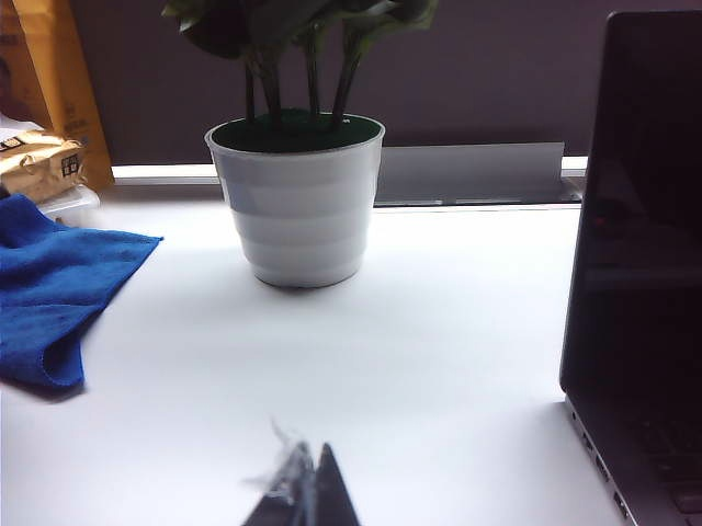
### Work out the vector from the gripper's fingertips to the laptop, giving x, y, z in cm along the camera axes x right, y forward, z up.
16.7, 19.6, -0.9

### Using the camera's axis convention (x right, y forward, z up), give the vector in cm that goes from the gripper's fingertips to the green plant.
-6.6, 26.2, 20.4

